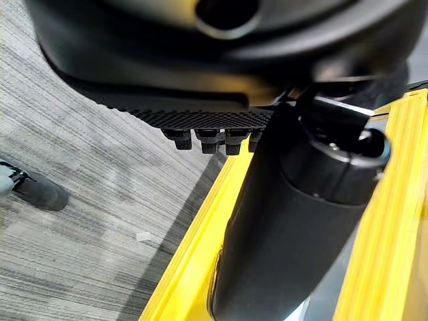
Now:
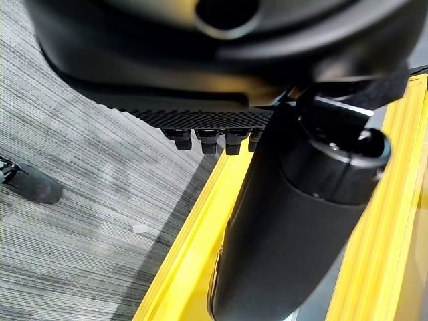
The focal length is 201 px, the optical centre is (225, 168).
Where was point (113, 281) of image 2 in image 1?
[115, 289]
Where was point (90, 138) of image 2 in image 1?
[97, 147]
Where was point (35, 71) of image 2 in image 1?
[45, 82]
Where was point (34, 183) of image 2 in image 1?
[41, 190]
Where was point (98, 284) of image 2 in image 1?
[100, 292]
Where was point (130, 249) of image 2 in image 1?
[132, 256]
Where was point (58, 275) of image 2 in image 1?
[61, 281]
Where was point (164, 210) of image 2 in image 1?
[167, 218]
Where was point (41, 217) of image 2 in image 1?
[46, 224]
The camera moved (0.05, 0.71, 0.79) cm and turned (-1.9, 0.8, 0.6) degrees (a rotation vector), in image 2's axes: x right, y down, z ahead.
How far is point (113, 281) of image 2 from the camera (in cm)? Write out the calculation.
In image 1: (115, 289)
Lens distortion: small
Corrected for the turn = (115, 289) rotated by (1.9, -0.8, -0.6) degrees = (115, 282)
Shift in x = 115 - 113 = 2 px, too small to triangulate
Depth ≈ 58.9 cm
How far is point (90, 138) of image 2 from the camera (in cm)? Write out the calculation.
In image 1: (97, 147)
Lens distortion: small
Corrected for the turn = (97, 147) rotated by (1.9, -0.8, -0.6) degrees = (92, 141)
Shift in y = 141 - 138 = 3 px, too small to triangulate
Depth ≈ 53.1 cm
